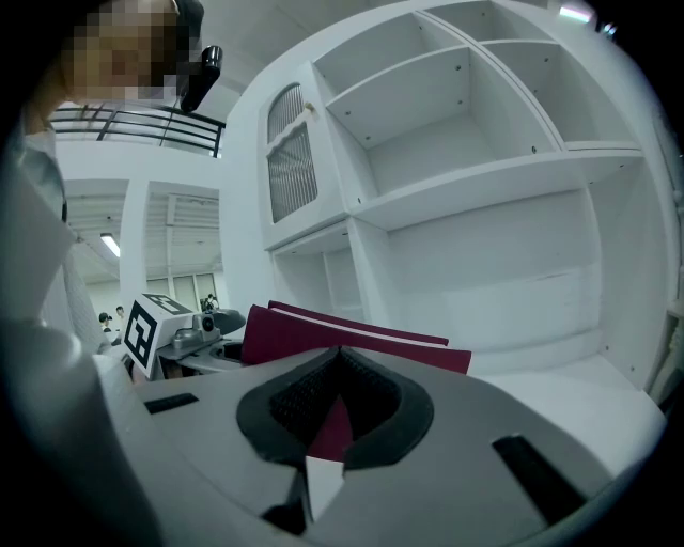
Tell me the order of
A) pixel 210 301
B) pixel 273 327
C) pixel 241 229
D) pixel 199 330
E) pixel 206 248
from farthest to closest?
pixel 210 301, pixel 206 248, pixel 241 229, pixel 199 330, pixel 273 327

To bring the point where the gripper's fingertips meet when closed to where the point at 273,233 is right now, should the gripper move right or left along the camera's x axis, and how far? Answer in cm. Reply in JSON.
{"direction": "left", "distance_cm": 18.4}

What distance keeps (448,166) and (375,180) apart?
0.775ft

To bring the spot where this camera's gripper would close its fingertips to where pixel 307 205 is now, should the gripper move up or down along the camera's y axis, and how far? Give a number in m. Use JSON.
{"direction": "up", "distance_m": 0.199}

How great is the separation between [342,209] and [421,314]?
15.63 inches

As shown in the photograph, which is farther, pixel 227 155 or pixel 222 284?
pixel 222 284

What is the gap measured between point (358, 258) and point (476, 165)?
1.475 ft

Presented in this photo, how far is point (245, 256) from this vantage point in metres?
1.103

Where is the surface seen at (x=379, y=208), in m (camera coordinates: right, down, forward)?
(0.071, -0.117, 0.289)

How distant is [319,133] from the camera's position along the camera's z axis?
30.8cm

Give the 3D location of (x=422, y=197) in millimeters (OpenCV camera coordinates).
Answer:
(143, -131, 255)

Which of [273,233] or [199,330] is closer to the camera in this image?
[199,330]

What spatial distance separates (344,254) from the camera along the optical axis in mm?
586

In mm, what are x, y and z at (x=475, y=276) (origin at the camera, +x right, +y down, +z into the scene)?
(373, 15, 378)

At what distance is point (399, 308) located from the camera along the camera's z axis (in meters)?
0.455

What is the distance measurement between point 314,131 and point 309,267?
0.408m

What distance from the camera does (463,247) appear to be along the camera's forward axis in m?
0.390

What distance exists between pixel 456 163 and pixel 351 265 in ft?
1.553

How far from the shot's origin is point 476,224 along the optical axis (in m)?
0.363

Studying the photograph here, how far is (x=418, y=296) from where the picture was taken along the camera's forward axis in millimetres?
472

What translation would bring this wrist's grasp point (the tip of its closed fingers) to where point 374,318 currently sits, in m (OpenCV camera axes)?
(0.071, 0.042, 0.199)

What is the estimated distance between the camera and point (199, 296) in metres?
4.665

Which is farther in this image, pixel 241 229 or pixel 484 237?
pixel 241 229

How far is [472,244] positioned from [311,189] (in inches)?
17.62

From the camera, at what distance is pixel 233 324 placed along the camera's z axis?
793 mm

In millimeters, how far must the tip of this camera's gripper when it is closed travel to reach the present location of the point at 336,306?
527

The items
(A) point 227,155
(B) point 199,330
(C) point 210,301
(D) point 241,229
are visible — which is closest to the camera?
(B) point 199,330
